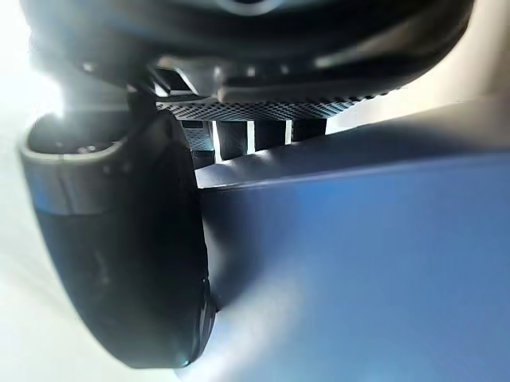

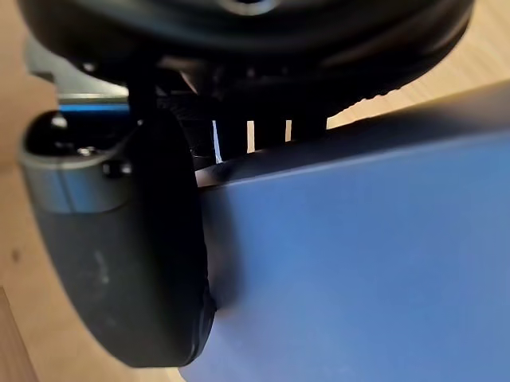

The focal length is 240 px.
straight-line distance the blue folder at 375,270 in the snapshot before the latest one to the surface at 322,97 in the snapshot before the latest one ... 4.3 centimeters
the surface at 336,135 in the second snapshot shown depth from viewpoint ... 6.6 centimeters
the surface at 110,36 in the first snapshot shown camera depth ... 4.3 centimeters
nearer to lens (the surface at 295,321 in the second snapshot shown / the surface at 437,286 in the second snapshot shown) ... the surface at 437,286 in the second snapshot shown
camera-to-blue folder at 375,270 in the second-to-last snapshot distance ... 5.2 centimeters
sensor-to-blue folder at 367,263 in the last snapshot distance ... 5.2 centimeters
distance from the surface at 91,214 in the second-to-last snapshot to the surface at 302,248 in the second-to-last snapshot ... 4.7 centimeters
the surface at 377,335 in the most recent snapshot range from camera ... 5.6 centimeters
